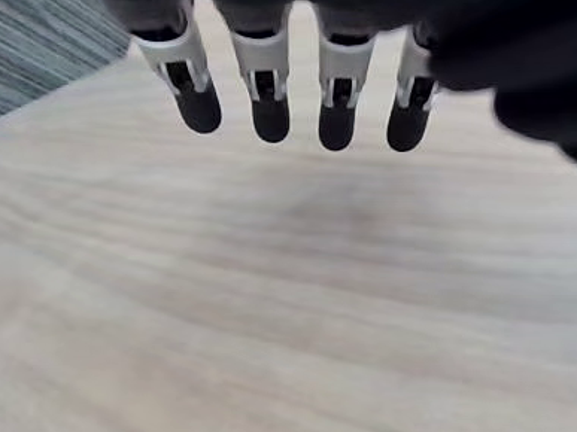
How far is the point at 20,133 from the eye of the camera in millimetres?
541

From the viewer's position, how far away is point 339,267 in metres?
0.192

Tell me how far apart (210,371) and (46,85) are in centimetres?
57.7

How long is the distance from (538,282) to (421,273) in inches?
1.67

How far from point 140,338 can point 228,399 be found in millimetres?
77

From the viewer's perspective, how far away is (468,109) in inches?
8.39

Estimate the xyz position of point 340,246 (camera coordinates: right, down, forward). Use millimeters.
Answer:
(24, 13, 200)

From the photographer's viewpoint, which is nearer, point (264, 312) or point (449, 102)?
point (264, 312)

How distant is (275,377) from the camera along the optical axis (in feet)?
0.554

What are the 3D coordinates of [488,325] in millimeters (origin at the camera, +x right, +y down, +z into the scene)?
(70, 38, 149)

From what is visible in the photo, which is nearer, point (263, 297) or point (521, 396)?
point (521, 396)

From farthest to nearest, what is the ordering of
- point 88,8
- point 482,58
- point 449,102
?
point 88,8 → point 449,102 → point 482,58

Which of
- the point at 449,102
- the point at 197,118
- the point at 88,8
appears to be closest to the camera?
the point at 197,118

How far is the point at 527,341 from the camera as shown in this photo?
141 millimetres

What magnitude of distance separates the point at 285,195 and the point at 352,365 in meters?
0.121

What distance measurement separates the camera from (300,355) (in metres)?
0.171

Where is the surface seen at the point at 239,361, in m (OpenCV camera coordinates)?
(-0.019, 0.058, 0.181)

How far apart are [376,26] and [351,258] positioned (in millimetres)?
136

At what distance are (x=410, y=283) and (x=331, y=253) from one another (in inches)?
1.58

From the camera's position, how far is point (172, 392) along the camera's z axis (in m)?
0.185

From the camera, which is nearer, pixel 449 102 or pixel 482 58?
pixel 482 58

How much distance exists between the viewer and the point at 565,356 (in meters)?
0.134

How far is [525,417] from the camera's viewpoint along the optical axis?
5.07 inches
